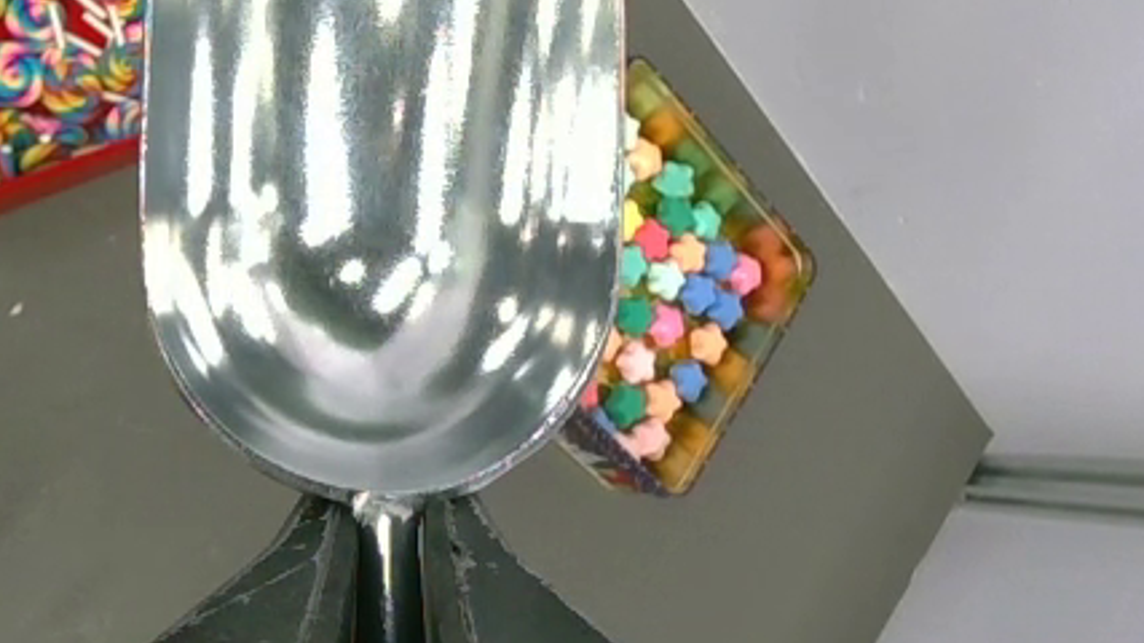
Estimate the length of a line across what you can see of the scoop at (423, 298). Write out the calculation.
Actual size ≈ 5.6 cm
Edges: (148, 298), (612, 298)
Size in pixels = 612 - 148 = 464 px
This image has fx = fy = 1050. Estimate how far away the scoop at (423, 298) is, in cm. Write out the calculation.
Depth = focal length · actual size / size in pixels = 1050 · 5.6 / 464 = 12.7 cm
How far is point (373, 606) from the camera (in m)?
0.110
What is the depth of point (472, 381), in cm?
12.5
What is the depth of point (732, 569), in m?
0.623
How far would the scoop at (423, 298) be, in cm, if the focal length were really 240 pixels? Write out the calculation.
Depth = focal length · actual size / size in pixels = 240 · 5.6 / 464 = 2.9 cm
